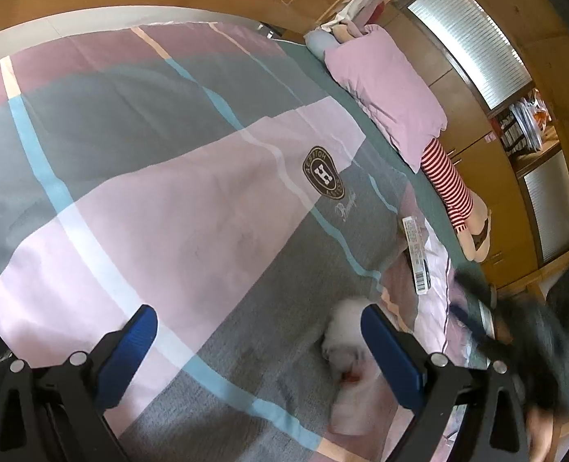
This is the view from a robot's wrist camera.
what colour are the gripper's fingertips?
Black
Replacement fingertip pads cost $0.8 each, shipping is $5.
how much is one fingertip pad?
$0.8
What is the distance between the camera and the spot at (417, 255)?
388 mm
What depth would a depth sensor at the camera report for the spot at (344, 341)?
199 mm
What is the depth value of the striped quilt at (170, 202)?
173 mm
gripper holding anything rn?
No, the jaws look open and nothing is clamped between them.
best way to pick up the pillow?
Pinch an edge and lift gently
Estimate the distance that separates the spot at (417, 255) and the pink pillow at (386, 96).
561 mm
